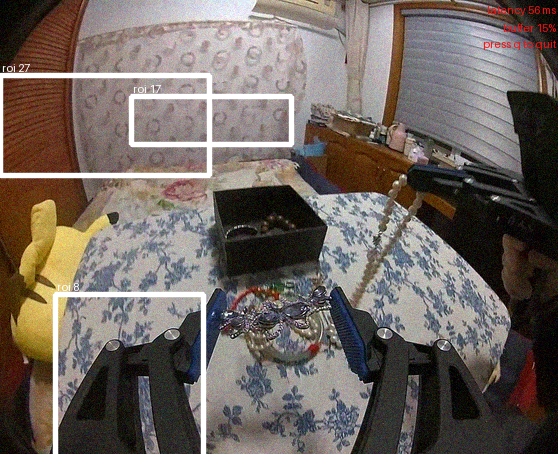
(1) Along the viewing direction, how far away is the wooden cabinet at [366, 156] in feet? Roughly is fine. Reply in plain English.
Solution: The depth is 5 ft.
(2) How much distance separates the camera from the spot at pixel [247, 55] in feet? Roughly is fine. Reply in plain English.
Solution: Roughly 5 ft from the viewpoint.
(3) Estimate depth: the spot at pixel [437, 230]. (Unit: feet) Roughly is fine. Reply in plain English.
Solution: Depth: 4 ft.
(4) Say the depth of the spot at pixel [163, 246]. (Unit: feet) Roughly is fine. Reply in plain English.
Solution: It's 1 ft away.
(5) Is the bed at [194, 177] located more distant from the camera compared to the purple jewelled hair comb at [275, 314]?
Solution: yes
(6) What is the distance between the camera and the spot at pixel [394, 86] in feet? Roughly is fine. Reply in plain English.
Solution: Depth: 5 ft.
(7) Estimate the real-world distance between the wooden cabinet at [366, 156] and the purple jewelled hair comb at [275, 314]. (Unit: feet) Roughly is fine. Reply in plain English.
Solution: ~6 ft
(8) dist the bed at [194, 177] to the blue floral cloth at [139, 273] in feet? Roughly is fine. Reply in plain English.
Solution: My estimate is 4 ft.
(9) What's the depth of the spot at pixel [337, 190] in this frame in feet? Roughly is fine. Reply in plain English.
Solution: Its depth is about 4 ft.
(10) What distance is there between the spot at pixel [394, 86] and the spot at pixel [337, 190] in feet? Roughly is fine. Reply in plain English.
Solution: Close to 5 ft.
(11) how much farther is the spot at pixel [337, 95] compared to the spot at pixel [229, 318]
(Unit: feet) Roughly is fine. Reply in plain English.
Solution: The spot at pixel [337, 95] sits 6 ft further back.
